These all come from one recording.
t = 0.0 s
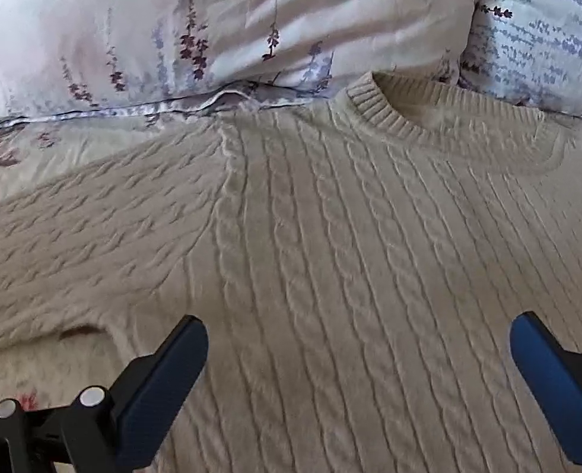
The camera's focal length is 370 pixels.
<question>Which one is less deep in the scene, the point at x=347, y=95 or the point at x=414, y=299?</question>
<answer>The point at x=414, y=299.</answer>
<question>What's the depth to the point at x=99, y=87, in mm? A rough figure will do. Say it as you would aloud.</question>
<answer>Two hundred thirty-seven millimetres.</answer>
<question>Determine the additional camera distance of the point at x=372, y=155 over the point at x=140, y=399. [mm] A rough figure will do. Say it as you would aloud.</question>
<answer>One hundred seventy millimetres.</answer>
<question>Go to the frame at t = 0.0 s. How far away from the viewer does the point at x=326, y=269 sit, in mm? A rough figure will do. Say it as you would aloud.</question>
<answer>One hundred eighty-two millimetres.</answer>
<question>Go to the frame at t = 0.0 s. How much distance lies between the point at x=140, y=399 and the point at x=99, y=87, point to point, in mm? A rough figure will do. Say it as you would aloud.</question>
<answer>Two hundred forty-nine millimetres.</answer>
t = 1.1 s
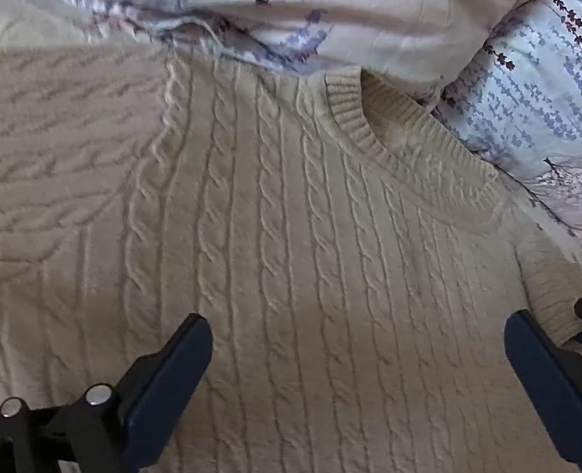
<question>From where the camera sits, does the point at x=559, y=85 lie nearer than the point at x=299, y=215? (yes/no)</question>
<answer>No.</answer>
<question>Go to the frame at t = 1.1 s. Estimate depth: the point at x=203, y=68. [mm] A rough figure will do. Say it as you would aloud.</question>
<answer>One hundred eighty-nine millimetres.</answer>
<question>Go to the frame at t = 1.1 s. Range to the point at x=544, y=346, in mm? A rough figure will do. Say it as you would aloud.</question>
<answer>Seventy-three millimetres.</answer>
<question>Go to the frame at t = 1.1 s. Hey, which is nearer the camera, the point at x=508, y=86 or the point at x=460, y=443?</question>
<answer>The point at x=460, y=443.</answer>
